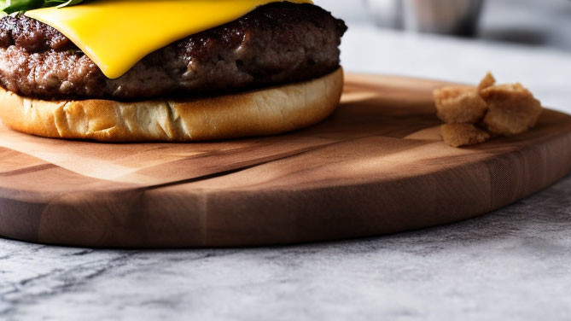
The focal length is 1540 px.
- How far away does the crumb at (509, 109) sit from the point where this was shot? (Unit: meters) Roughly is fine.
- That's 0.52 meters.
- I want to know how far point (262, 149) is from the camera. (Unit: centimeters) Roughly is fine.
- Roughly 50 centimeters from the viewpoint.
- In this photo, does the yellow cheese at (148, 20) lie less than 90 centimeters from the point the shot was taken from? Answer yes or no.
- yes
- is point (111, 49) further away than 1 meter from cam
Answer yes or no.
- no
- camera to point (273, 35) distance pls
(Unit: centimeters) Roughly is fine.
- Somewhere near 52 centimeters.
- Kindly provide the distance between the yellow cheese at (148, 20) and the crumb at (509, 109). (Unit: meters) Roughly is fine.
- 0.12 meters or so.
